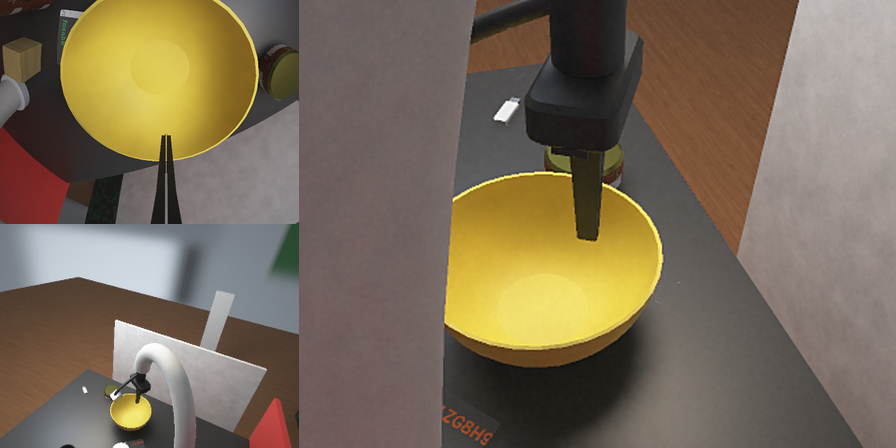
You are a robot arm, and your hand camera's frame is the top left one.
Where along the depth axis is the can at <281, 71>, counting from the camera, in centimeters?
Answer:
about 13.9 centimeters
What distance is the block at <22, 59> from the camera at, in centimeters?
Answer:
about 15.0 centimeters
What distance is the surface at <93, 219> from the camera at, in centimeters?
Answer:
about 153.1 centimeters
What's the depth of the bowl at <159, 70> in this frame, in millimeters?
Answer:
about 191 millimeters
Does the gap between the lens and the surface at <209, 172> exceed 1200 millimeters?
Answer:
no
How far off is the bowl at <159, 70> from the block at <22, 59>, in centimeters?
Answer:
about 20.2 centimeters
